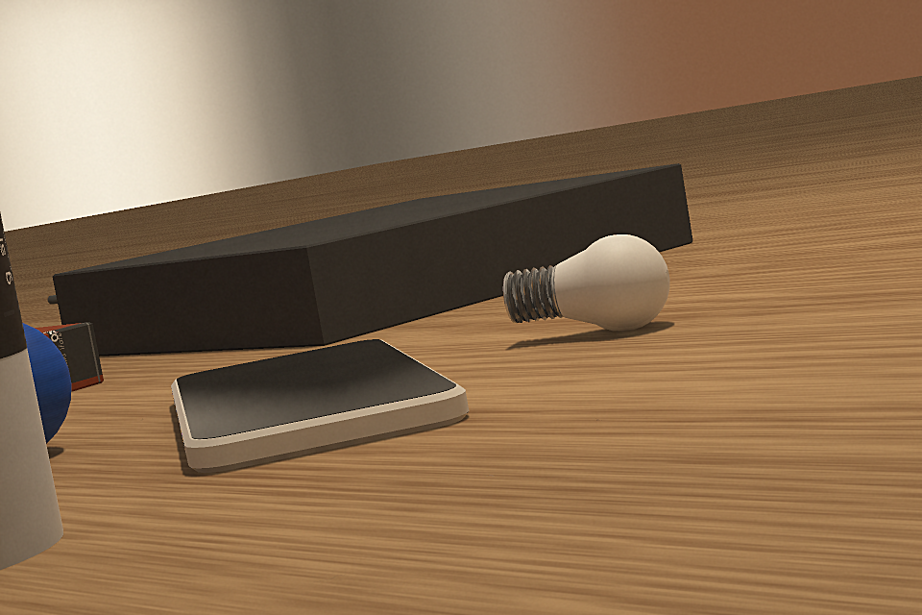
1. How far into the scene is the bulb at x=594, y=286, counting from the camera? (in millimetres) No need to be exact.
about 499 mm
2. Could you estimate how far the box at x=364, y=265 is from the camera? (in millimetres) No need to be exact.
about 627 mm
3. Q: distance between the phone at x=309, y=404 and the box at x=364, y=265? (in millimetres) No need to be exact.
about 214 mm
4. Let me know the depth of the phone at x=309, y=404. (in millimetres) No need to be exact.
about 417 mm
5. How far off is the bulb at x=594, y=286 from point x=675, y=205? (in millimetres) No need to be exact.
about 274 mm
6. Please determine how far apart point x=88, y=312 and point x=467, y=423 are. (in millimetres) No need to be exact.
about 359 mm
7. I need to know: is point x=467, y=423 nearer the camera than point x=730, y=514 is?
no
